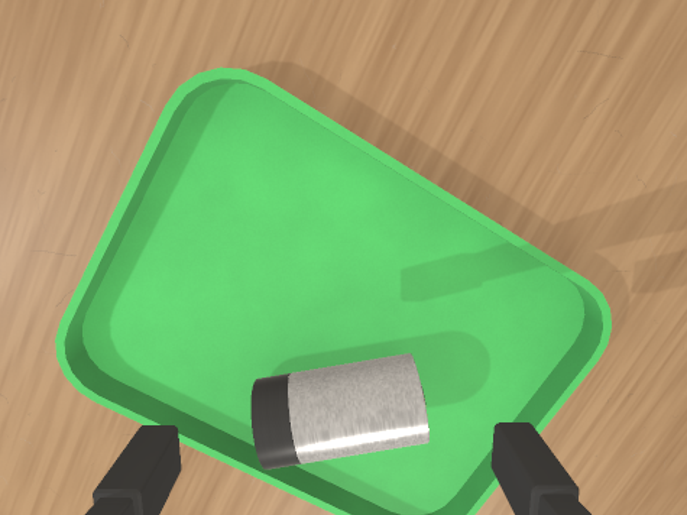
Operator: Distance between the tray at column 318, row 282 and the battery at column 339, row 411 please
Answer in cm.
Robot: about 4.8 cm
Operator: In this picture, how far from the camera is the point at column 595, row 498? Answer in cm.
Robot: about 21.5 cm
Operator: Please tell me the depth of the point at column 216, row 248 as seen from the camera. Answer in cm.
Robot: about 17.4 cm
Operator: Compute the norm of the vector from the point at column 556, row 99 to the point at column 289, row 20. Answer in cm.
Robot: about 9.9 cm
